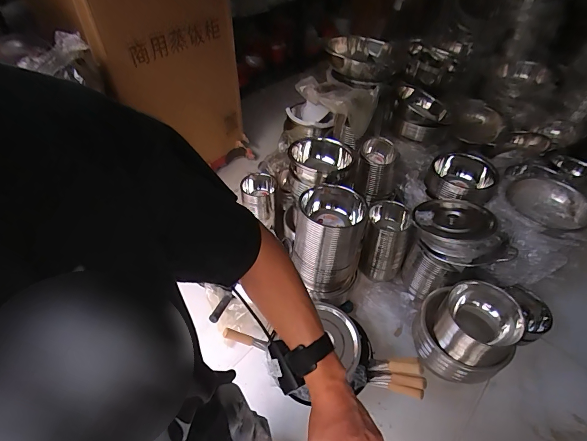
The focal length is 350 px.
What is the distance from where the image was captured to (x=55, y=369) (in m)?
0.221

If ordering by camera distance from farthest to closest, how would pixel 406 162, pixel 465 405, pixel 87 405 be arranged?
pixel 406 162
pixel 465 405
pixel 87 405

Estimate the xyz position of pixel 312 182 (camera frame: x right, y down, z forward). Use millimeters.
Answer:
(79, -158, 1456)

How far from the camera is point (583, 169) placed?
191.2 centimetres

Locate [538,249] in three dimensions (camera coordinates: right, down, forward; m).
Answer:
(0.927, 0.109, 1.314)

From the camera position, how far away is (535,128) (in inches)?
84.52

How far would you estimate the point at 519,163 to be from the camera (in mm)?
1827

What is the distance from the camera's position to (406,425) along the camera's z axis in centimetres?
118.3

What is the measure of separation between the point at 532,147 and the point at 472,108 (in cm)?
42.4

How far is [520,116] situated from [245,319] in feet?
7.002

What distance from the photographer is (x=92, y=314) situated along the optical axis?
0.762 feet

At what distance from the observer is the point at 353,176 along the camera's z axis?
5.563 ft

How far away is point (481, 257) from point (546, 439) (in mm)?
718

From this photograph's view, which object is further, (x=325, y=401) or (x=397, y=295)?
(x=397, y=295)

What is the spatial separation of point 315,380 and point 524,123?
2.444 metres

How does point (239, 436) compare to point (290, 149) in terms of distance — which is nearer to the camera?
point (239, 436)

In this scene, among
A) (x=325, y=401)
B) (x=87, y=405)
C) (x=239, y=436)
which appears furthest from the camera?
(x=239, y=436)

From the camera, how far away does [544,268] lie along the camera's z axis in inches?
54.12

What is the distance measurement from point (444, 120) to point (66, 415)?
7.024 ft

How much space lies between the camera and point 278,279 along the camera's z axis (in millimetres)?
449

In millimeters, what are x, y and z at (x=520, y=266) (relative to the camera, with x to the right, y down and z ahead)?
(917, 187, 1403)

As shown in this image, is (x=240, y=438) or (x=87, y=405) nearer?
(x=87, y=405)
